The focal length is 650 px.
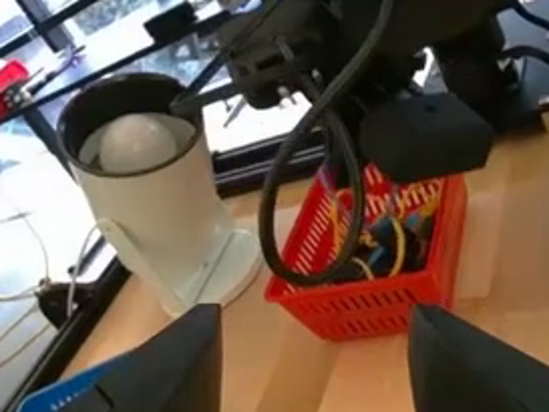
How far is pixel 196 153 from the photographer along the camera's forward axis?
0.484 m

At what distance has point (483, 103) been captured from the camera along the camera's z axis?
52.9 centimetres

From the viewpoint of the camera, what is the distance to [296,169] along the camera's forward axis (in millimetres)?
647

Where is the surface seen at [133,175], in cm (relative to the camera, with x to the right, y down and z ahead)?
(-10.0, -2.1, 46.0)

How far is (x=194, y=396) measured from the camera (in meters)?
0.078

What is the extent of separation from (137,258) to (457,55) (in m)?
0.297

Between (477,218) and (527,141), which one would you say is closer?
(477,218)

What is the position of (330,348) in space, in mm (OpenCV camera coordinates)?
(37, 95, 432)

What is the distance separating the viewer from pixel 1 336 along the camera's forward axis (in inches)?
109.77

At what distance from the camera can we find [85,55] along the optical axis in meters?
2.501

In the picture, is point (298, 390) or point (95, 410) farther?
point (298, 390)

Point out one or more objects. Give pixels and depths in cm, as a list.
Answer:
- red basket (379, 246): 41.3 cm

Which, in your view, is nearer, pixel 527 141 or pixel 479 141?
pixel 479 141

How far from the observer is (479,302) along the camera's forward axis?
0.399m

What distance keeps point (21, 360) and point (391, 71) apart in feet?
8.223

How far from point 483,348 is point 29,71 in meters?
2.850

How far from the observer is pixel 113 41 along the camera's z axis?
94.99 inches

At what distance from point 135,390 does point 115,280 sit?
60.7cm
